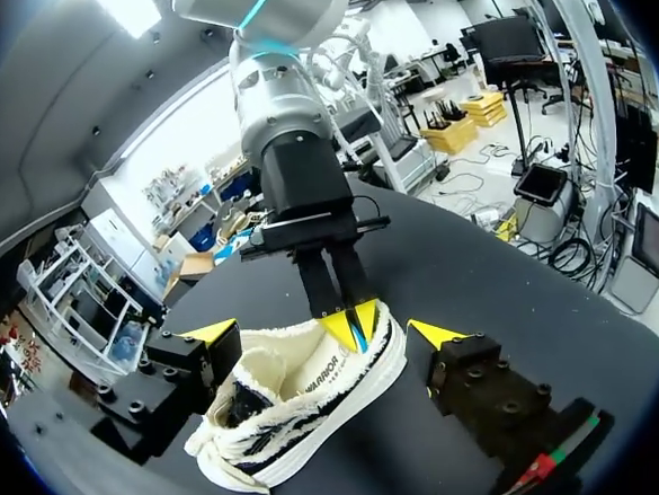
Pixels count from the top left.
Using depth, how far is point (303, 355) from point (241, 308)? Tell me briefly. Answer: About 23.9 centimetres apart.
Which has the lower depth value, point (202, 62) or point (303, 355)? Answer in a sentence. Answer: That would be point (303, 355).
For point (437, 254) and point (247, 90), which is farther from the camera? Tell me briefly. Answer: Point (437, 254).
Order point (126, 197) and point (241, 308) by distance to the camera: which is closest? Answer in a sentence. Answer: I'd say point (241, 308).
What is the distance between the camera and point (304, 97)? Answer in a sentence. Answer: I'd say 19.2 centimetres.
